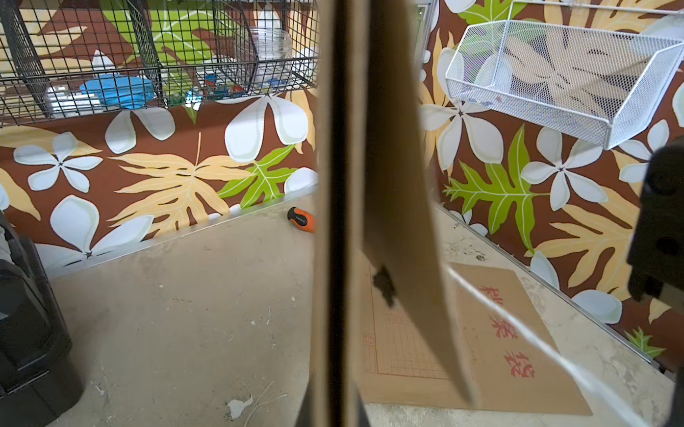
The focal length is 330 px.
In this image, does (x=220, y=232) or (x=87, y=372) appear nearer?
(x=87, y=372)

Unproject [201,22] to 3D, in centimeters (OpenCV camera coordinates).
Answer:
(-21.4, -27.3, 48.6)

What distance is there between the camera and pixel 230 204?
0.70 metres

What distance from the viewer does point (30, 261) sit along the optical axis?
1.264 ft

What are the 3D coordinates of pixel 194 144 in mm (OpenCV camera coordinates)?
(-268, -117, 586)

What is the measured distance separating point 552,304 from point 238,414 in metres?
0.53

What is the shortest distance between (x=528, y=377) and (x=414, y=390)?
172 millimetres

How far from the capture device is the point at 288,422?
400 mm

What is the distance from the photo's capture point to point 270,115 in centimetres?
64.8

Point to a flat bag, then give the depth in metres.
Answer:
(503, 343), 0.517 metres

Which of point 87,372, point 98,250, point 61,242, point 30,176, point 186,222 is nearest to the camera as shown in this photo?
point 87,372

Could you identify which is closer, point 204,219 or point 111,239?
point 111,239

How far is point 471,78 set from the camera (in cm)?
66.9

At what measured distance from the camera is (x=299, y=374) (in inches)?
17.57

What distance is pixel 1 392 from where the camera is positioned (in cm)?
29.7

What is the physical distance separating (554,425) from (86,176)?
0.74m

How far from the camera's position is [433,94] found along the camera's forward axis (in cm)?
79.2

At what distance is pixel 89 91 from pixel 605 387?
0.75 metres
